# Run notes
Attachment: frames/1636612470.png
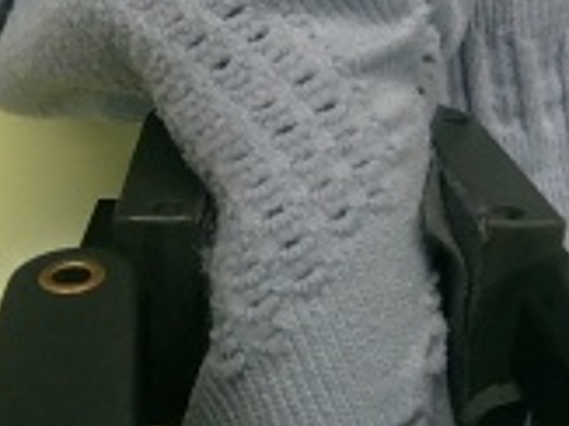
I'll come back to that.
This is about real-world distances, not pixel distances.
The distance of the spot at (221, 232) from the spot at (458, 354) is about 3 cm.
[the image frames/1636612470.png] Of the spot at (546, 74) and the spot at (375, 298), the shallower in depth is the spot at (375, 298).
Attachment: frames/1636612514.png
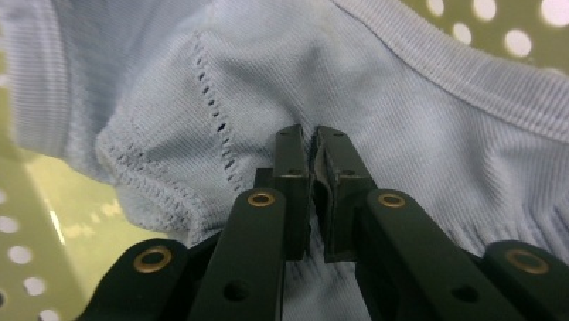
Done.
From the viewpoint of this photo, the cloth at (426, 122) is 12 cm away.
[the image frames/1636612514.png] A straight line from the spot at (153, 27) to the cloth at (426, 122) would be 12 cm long.
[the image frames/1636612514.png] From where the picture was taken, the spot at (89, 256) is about 15 cm away.
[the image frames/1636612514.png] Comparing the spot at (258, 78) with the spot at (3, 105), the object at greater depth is the spot at (3, 105).
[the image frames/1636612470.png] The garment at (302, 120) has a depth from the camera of 9 cm.
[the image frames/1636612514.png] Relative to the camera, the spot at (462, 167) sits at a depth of 12 cm.
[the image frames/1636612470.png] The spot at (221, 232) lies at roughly 8 cm from the camera.
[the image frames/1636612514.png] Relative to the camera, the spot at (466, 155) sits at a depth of 12 cm.
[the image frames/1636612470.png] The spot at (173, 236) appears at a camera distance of 8 cm.
